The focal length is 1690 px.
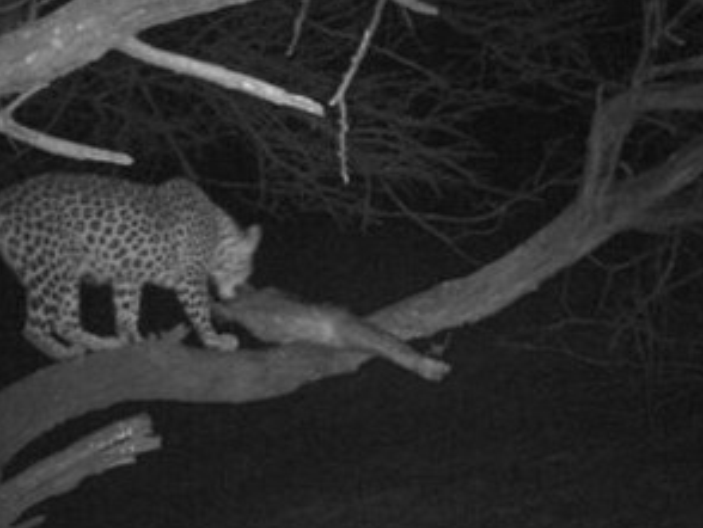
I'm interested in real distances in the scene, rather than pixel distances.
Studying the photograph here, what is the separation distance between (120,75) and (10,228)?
215cm

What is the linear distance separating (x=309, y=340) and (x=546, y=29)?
7.26ft

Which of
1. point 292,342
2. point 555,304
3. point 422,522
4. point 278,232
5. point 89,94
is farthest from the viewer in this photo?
point 278,232

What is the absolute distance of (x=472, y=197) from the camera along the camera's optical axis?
1584 cm

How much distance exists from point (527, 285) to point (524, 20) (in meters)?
1.41

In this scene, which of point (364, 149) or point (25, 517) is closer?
point (364, 149)

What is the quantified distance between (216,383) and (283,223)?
9.50 m

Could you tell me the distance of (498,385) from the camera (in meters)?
10.7

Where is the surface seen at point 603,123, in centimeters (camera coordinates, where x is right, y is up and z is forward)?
(91, 51, 605)

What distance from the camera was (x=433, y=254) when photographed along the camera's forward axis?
47.3 feet

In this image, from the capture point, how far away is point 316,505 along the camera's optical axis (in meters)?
8.89

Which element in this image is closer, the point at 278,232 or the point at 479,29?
the point at 479,29

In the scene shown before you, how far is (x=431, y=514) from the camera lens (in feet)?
28.3

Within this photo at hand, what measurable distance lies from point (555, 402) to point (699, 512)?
6.58 ft

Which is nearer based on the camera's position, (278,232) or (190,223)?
(190,223)

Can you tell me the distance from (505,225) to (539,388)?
464cm

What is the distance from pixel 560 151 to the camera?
15820mm

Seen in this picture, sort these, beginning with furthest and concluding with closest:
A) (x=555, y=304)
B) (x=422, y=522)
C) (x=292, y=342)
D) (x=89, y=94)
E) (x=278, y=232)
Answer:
(x=278, y=232)
(x=555, y=304)
(x=422, y=522)
(x=89, y=94)
(x=292, y=342)

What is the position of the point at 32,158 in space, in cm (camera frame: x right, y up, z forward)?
(-185, 61, 984)

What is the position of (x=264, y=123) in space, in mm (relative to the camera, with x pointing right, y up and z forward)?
(-362, 586, 7031)

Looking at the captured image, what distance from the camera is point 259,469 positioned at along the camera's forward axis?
9.53 metres

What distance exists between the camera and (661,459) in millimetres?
9096

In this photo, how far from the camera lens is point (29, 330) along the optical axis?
28.6 feet
